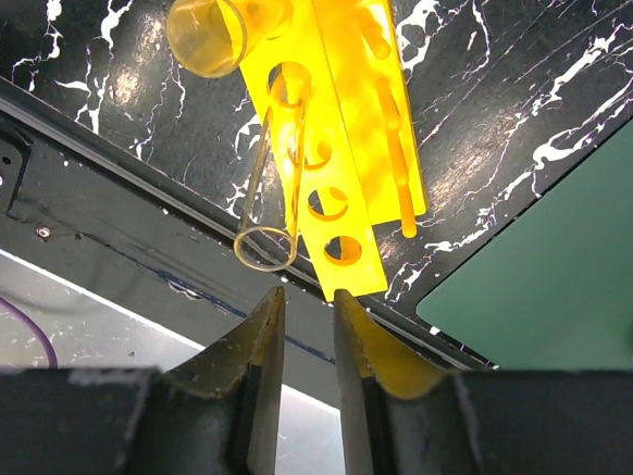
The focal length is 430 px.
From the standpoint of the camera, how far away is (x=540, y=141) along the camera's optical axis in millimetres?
296

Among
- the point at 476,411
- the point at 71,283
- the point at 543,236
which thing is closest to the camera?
the point at 476,411

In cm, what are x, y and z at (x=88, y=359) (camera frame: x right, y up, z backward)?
(-23.9, -12.8, -44.0)

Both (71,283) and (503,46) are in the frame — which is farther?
(71,283)

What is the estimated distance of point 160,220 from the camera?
13.53 inches

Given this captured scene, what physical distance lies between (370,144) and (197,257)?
179 millimetres

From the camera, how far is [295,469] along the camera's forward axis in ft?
1.780

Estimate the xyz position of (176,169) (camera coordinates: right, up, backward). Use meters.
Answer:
(-0.105, 0.051, -0.319)

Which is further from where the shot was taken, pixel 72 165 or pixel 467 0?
pixel 72 165

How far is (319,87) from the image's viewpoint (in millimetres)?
193

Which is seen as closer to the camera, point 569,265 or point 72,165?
point 72,165

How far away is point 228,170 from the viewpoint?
0.318m

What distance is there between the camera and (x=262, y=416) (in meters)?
0.099

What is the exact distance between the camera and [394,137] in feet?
0.856

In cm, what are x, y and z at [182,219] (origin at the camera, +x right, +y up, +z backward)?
(-10.9, 1.5, -34.4)

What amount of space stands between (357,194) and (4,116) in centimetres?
26.6

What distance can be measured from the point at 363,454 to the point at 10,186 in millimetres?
353

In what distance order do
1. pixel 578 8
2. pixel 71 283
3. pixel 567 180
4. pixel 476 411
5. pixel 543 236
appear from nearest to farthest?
pixel 476 411 < pixel 578 8 < pixel 567 180 < pixel 543 236 < pixel 71 283

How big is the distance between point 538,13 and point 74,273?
0.404 meters

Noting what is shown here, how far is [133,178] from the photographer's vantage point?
32.9 centimetres

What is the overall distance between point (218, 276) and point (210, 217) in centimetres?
5.8

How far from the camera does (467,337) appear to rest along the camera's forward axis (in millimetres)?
401

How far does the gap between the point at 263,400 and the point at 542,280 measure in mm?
330
